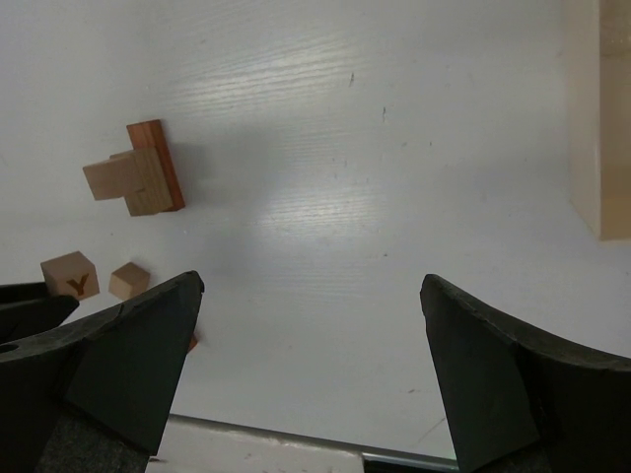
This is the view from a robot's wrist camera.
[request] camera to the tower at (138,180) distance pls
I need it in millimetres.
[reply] roughly 344 millimetres
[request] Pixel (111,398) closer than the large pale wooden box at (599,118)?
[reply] yes
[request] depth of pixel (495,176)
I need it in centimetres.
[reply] roughly 29.5 centimetres
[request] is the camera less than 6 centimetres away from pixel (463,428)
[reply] no
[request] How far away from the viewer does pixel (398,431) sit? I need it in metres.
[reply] roughly 0.429 metres
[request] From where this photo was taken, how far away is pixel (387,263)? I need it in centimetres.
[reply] roughly 35.2 centimetres
